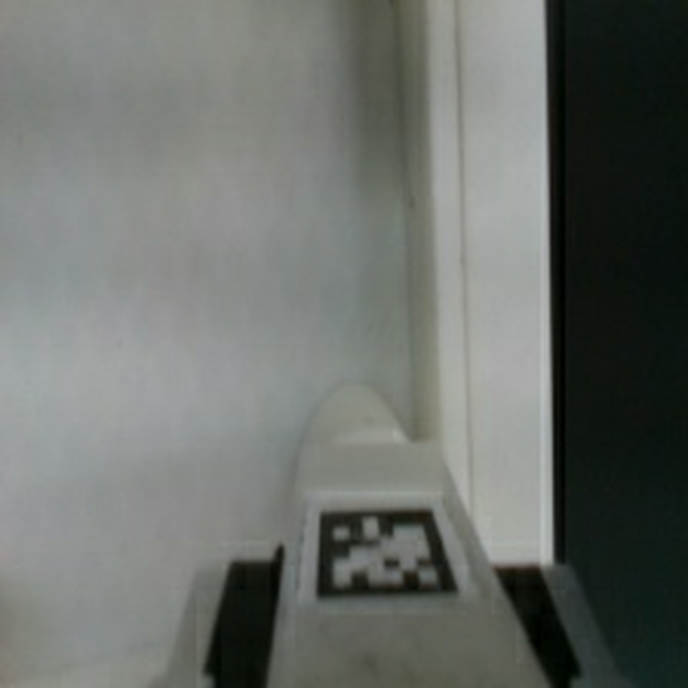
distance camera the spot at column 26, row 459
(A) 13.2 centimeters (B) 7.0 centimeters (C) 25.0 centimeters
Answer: (A)
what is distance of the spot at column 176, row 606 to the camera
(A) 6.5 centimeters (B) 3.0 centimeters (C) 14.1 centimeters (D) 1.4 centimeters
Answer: (C)
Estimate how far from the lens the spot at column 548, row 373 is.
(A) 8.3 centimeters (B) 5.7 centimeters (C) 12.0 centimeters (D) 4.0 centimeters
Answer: (C)
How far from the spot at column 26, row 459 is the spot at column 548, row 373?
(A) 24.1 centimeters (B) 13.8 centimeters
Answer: (B)
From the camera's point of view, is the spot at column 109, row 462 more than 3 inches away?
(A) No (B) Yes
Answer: (B)
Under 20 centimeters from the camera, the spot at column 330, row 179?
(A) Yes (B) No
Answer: (A)
